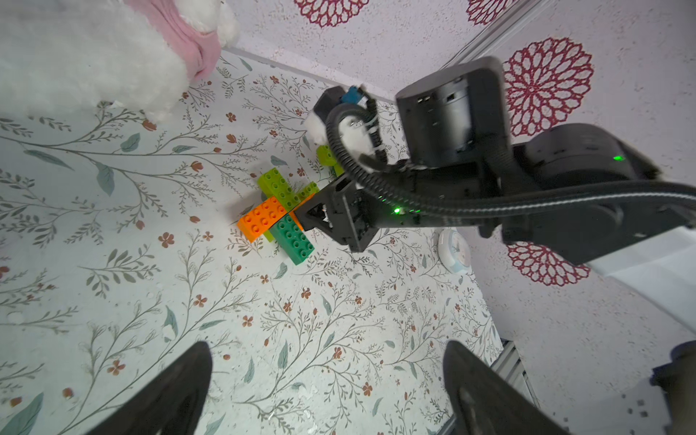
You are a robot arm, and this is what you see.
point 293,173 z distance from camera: 43.3 centimeters
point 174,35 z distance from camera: 28.2 centimeters
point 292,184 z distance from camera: 42.4 centimeters
